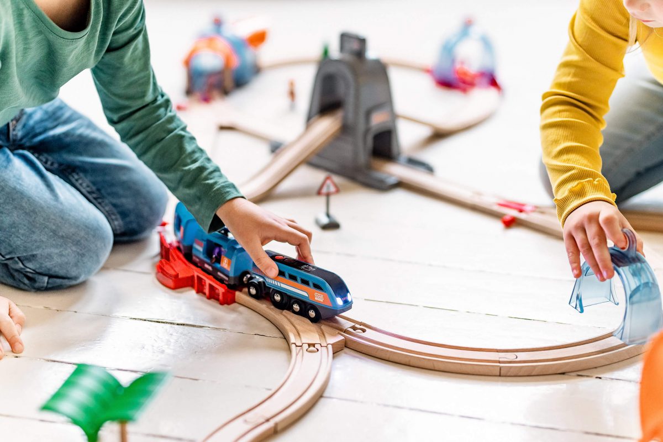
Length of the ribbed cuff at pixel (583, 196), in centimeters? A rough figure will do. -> 6 cm
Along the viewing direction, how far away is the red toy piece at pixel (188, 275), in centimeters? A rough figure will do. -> 149 cm
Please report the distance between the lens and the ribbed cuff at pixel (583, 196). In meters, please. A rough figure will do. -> 1.31 m
